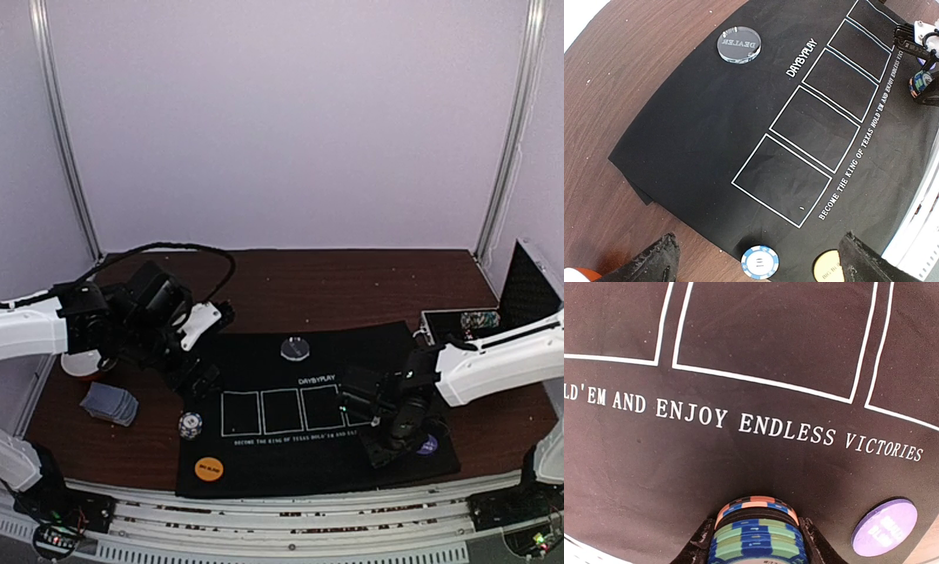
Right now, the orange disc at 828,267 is 166 millimeters from the gripper tips.
